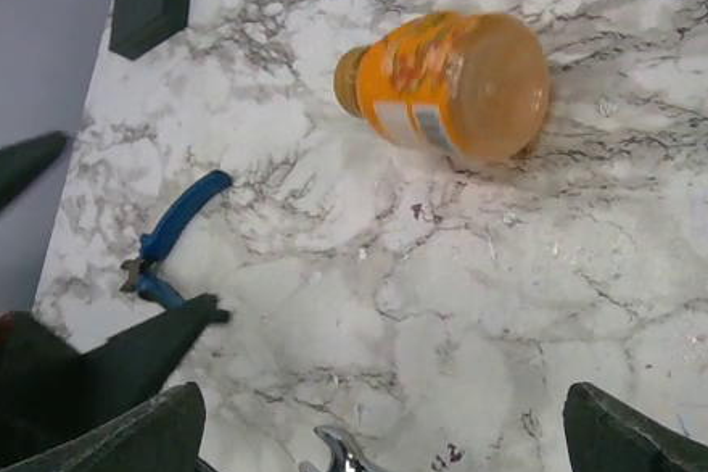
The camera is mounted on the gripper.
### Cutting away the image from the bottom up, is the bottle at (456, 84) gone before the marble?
no

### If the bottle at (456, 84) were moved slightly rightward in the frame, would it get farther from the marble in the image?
no

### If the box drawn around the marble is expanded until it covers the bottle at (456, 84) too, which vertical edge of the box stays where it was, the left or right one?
right

